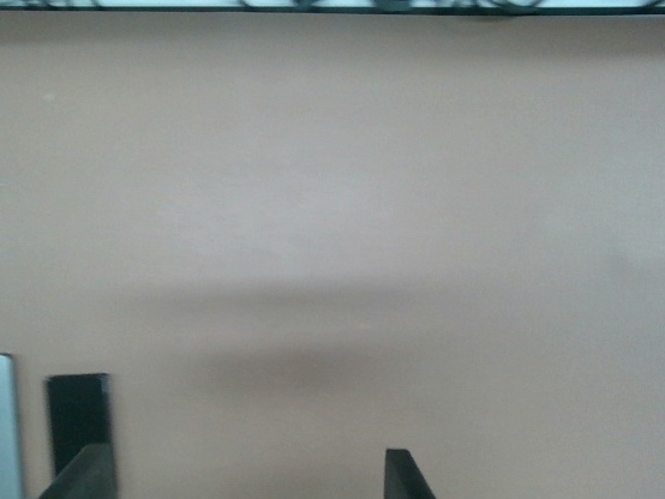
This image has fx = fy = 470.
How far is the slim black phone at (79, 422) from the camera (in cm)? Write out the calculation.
Actual span: about 7.1 cm
Endpoints: (51, 425), (110, 419)
Span in pixels = sqrt((110 - 51)^2 + (425 - 419)^2) = 59 px
Depth = focal length * actual span / span in pixels = 470 * 7.1 / 59 = 56.6 cm
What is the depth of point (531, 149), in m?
0.518
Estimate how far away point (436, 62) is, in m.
0.509
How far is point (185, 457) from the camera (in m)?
0.545
